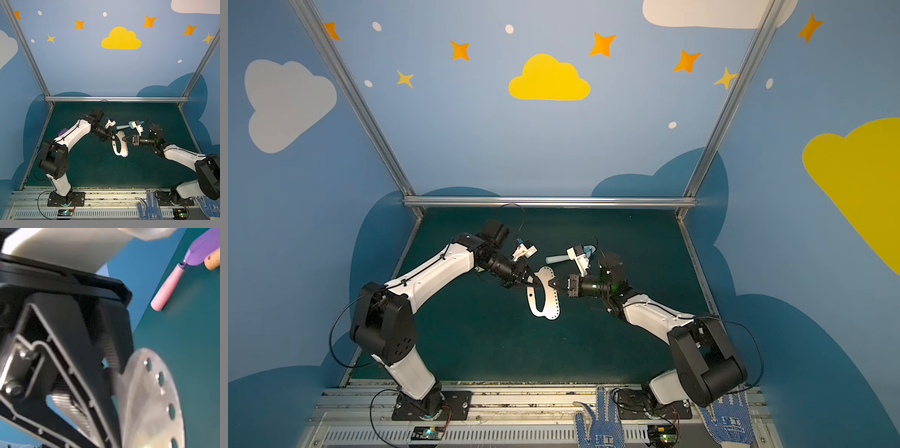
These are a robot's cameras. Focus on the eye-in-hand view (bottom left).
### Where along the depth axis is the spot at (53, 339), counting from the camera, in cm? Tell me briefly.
13.6 centimetres.

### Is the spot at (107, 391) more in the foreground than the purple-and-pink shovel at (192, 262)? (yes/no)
yes

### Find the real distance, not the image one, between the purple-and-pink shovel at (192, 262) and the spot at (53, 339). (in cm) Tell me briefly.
Estimated: 42.7 centimetres.

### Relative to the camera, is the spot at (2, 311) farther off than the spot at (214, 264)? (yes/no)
no

